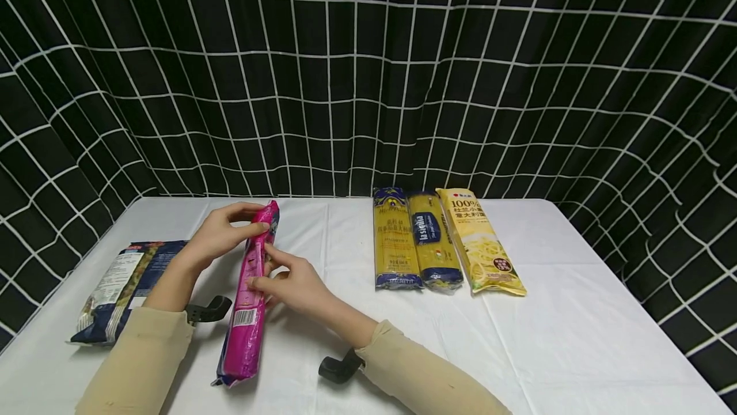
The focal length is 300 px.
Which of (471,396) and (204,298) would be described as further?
(204,298)

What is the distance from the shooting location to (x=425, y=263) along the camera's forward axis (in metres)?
0.553

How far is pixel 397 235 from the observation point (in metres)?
0.595

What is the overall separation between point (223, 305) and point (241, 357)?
8.9 centimetres

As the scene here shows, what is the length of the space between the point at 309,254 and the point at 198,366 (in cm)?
25.9

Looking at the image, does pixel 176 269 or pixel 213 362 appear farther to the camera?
pixel 213 362

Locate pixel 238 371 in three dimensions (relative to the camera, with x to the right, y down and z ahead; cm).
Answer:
(-13.9, 21.9, 36.6)

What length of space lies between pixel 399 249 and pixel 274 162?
13.45 inches

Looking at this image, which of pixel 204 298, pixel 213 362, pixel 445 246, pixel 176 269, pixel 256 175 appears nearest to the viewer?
pixel 176 269

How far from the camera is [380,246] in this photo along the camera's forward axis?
0.584 meters

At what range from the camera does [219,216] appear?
1.474 ft

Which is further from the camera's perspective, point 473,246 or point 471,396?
point 473,246

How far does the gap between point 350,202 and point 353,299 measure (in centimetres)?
28.2

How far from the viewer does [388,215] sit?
63.1cm

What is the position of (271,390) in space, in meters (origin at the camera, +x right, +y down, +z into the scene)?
(-0.109, 0.270, 0.404)

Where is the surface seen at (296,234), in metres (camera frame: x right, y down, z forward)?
(-0.119, 0.060, 0.638)

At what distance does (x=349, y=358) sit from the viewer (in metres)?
0.387

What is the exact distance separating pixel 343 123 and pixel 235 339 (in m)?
0.455

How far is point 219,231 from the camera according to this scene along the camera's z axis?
0.428 metres

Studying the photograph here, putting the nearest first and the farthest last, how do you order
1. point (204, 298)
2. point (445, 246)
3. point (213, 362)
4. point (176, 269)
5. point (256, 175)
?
point (176, 269), point (213, 362), point (204, 298), point (445, 246), point (256, 175)

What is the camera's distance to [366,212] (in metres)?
0.690

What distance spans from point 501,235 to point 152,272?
2.125 ft

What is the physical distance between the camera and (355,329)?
37.5cm
